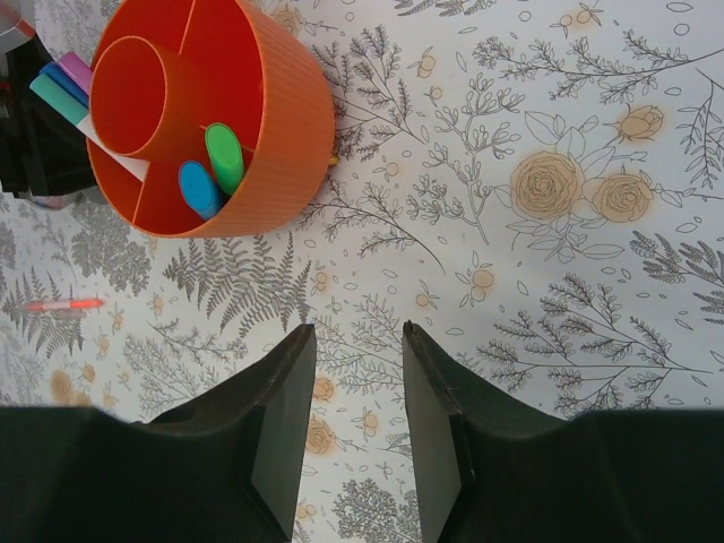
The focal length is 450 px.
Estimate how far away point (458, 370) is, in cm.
10.1
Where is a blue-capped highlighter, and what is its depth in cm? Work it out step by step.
Position in the image: (201, 195)
Edge pixels: (182, 165), (214, 214)
Apparent size = sqrt((214 - 182)^2 + (214 - 165)^2) = 59 px
True size ≈ 2.9 cm
Distance from the camera = focal length * true size / apparent size = 450 * 2.9 / 59 = 22.1 cm
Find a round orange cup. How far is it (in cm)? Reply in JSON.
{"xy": [152, 98], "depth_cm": 26.8}
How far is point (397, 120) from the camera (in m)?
0.294
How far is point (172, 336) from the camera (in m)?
0.403
